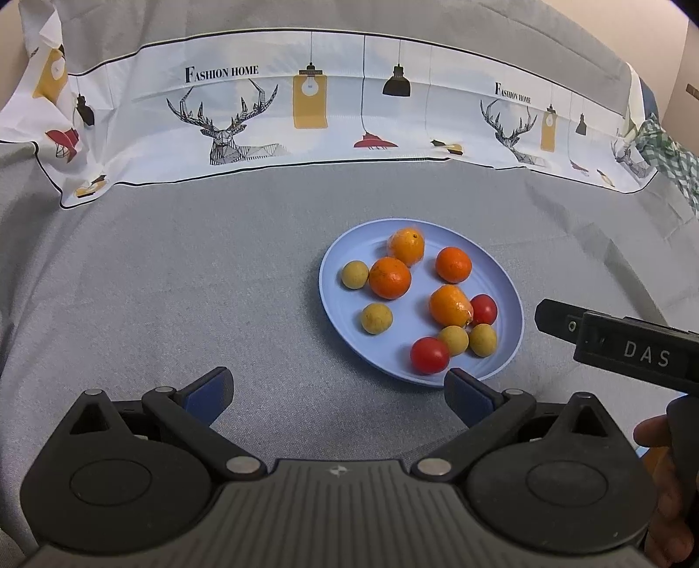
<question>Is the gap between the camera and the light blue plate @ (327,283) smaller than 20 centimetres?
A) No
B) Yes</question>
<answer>A</answer>
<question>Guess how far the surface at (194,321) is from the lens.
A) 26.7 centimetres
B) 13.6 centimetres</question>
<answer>A</answer>
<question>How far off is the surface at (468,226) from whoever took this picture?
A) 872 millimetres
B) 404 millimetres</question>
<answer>B</answer>
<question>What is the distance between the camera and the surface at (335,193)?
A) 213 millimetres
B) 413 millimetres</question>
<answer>B</answer>
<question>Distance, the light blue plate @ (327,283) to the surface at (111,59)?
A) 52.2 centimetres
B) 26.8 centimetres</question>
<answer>A</answer>
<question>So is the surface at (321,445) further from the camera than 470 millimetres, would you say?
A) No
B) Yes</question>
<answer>A</answer>
